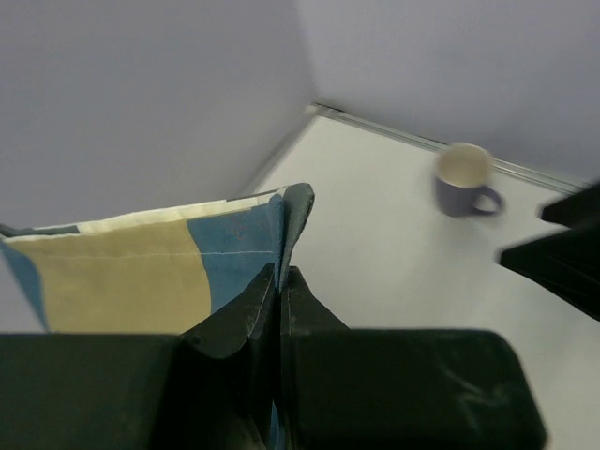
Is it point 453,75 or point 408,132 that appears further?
point 408,132

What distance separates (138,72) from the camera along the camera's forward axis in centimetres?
48.2

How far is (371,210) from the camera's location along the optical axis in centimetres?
64.9

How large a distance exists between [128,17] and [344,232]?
1.435ft

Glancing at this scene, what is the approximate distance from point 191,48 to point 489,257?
0.55 meters

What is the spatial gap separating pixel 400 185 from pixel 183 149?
1.254 feet

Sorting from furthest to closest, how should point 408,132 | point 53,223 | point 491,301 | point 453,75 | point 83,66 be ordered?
point 408,132, point 453,75, point 491,301, point 53,223, point 83,66

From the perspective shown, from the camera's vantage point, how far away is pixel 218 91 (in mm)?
607

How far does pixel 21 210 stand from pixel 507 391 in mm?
535

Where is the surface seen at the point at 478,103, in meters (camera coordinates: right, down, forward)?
(0.307, -0.215, 0.611)

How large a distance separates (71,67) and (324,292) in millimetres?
450

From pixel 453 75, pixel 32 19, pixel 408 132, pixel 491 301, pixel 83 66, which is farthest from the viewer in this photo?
pixel 408 132

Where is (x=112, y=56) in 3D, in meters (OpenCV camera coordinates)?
(-0.226, -0.216, 0.448)

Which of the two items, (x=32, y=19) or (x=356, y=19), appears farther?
(x=356, y=19)

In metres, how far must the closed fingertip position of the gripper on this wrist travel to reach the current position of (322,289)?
0.45

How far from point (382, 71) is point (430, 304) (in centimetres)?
42.4

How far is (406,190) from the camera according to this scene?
65.2cm

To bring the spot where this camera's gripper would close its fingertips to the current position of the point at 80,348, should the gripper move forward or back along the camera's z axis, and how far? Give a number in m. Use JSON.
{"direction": "back", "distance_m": 0.116}

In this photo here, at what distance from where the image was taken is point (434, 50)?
0.58 m

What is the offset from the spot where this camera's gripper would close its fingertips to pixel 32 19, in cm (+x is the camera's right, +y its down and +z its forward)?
(-26.4, -23.3, 22.1)

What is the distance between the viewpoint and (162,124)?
1.791 feet

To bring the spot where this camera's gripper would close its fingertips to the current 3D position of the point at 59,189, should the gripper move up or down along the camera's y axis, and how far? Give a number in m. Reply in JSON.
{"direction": "up", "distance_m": 0.070}

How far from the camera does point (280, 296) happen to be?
4.23 inches

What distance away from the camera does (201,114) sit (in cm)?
59.8

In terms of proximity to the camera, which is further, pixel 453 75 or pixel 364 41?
pixel 364 41

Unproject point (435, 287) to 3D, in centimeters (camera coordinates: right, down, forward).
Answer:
(21.1, 8.5, 55.4)

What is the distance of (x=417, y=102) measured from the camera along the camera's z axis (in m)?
0.68
